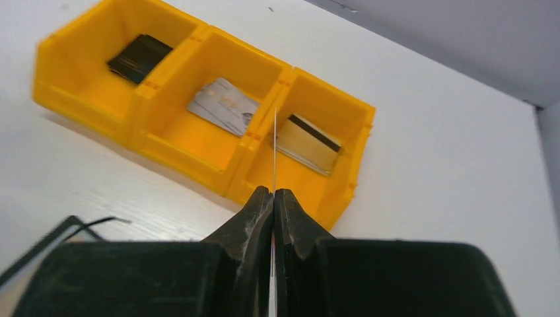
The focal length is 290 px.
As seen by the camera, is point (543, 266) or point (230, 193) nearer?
point (230, 193)

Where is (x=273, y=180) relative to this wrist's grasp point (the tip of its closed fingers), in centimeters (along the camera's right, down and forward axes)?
(-0.3, 1.1, 21.1)

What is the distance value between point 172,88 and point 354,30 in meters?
0.397

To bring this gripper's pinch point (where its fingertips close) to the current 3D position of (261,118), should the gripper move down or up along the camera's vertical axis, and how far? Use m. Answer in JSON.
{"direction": "up", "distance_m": 0.061}

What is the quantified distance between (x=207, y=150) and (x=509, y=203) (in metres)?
0.481

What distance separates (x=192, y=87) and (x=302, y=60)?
0.667 ft

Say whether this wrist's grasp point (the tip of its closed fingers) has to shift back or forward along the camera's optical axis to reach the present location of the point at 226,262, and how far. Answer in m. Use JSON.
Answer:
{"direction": "back", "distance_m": 0.112}

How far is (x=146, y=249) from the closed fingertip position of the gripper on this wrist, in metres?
0.118

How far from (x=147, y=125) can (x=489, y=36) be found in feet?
2.033

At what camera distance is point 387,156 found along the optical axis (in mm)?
434

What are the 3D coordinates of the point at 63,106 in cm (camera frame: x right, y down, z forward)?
(-23.3, -5.5, 30.6)

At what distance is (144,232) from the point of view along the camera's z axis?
0.305 meters

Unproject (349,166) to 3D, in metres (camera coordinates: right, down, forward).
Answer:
(0.082, 0.010, 0.325)

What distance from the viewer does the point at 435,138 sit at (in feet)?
1.569

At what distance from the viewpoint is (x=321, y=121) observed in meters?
0.404

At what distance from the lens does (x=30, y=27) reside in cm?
38.1

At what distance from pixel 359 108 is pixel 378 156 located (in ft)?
0.326

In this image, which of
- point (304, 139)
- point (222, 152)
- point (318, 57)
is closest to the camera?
point (222, 152)

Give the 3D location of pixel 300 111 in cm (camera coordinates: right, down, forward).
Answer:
(3.2, -6.5, 40.2)

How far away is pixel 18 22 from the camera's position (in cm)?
38.1

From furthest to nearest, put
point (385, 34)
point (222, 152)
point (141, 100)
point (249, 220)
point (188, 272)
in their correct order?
point (385, 34), point (222, 152), point (141, 100), point (249, 220), point (188, 272)

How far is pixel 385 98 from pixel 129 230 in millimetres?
434

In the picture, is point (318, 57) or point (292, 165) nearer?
point (292, 165)

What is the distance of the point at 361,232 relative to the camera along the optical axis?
36.7 centimetres

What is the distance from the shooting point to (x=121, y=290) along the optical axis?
30 mm

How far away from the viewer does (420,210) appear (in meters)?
0.405
